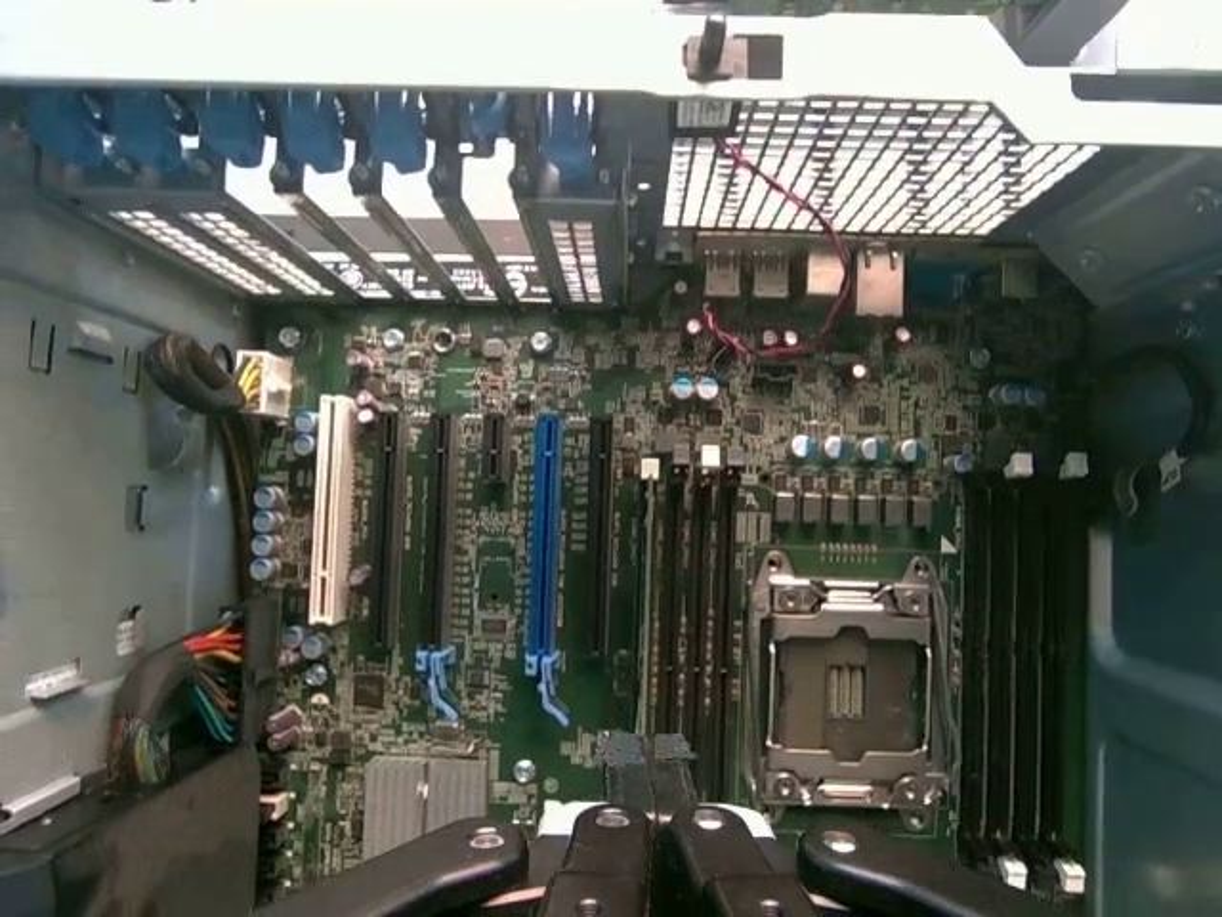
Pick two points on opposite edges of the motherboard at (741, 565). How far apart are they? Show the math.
Physical size: about 31.4 cm
Opposite edges: (262, 583), (1072, 554)
Apparent size = sqrt((1072 - 262)^2 + (583 - 554)^2) = 811 px
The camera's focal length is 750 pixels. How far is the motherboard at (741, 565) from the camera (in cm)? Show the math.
Distance = focal length * physical size / apparent size = 750 * 31.4 / 811 = 29.0 cm
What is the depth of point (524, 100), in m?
0.177
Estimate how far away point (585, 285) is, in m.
0.263
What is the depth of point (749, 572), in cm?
28.8
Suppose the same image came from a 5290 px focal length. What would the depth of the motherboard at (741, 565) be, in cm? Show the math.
Distance = focal length * physical size / apparent size = 5290 * 31.4 / 811 = 204.8 cm
